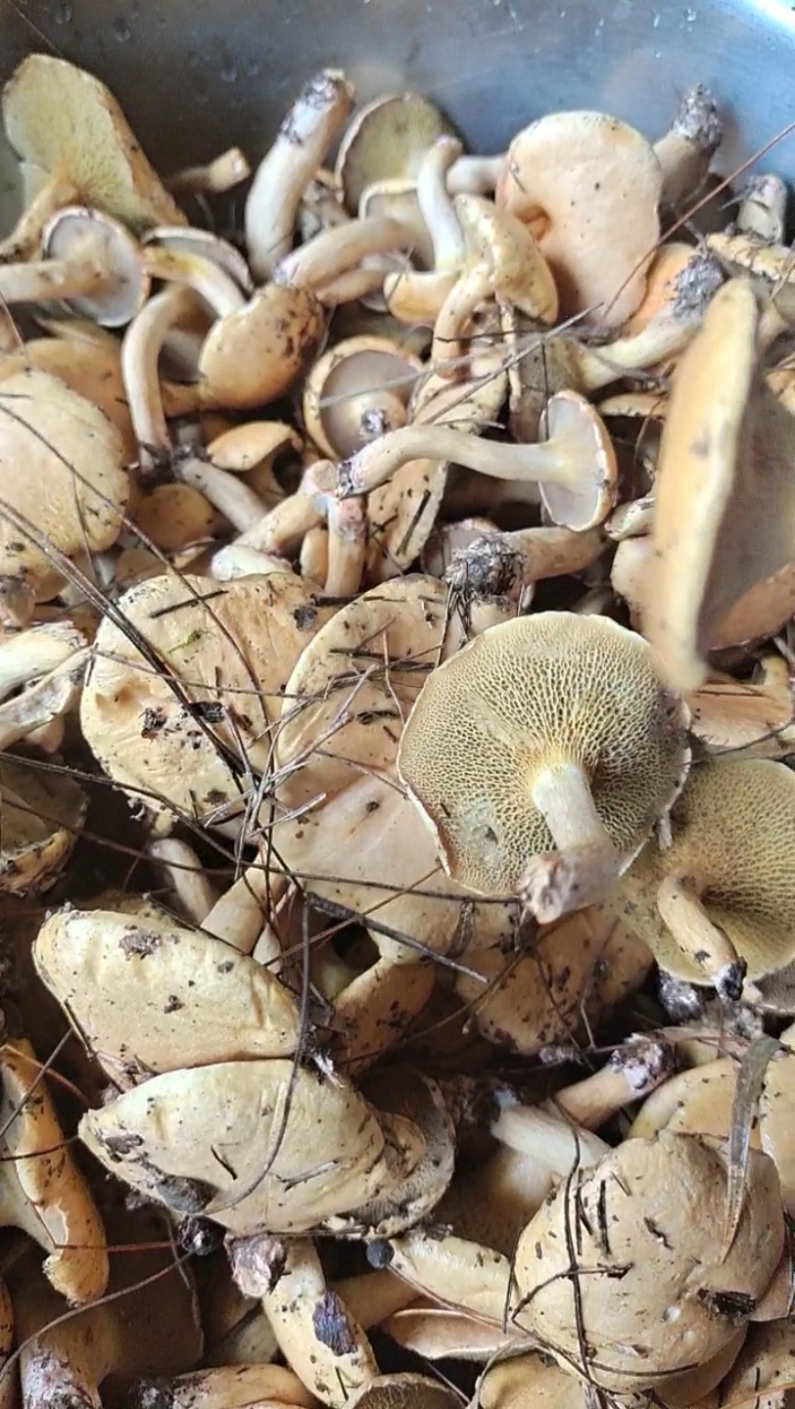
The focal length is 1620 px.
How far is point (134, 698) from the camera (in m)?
0.327
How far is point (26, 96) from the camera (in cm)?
37.0
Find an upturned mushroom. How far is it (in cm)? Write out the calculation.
Pixel: (558, 752)
Edge pixels: (491, 893), (601, 617)
Size in the image = √((601 − 491)² + (893 − 617)²) = 297 px
Actual size ≈ 5.6 cm
Distance from the camera = focal length × actual size / size in the image = 1620 × 5.6 / 297 = 30.5 cm
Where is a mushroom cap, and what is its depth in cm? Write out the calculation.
Pixel: (249, 1143)
Edge pixels: (79, 1129), (412, 1159)
Size in the image = √((412 − 79)² + (1159 − 1129)²) = 334 px
Actual size ≈ 6.1 cm
Distance from the camera = focal length × actual size / size in the image = 1620 × 6.1 / 334 = 29.6 cm
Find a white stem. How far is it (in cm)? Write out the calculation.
Pixel: (294, 168)
Edge pixels: (254, 275), (333, 69)
Size in the image = √((333 − 254)² + (275 − 69)²) = 221 px
Actual size ≈ 5.2 cm
Distance from the camera = focal length × actual size / size in the image = 1620 × 5.2 / 221 = 38.1 cm
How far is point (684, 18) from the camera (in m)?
0.351
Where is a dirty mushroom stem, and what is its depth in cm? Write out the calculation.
Pixel: (462, 454)
Edge pixels: (342, 463), (581, 457)
Size in the image = √((581 − 342)² + (463 − 457)²) = 239 px
Actual size ≈ 5.0 cm
Distance from the camera = focal length × actual size / size in the image = 1620 × 5.0 / 239 = 33.9 cm
